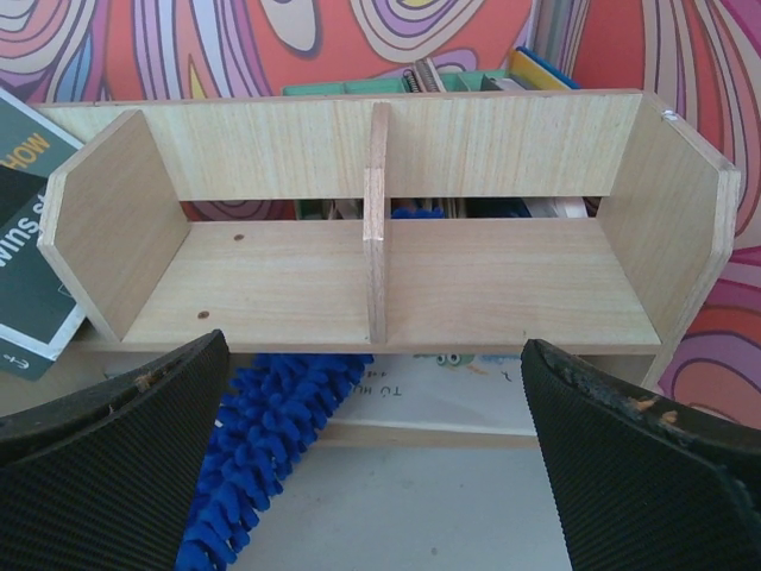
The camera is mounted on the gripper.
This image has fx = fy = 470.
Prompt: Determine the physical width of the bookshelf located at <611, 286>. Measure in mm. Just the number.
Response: 185

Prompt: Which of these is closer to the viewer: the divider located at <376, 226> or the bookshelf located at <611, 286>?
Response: divider

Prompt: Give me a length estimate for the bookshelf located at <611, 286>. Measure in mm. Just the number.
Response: 388

